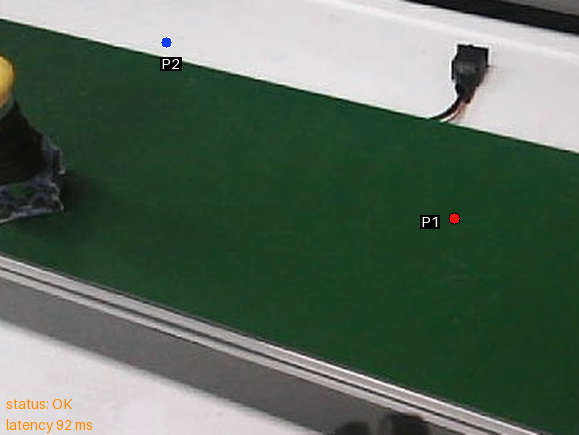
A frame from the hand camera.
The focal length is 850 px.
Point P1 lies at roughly 0.380 m from the camera.
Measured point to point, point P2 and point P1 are 0.309 m apart.
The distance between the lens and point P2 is 0.614 m.
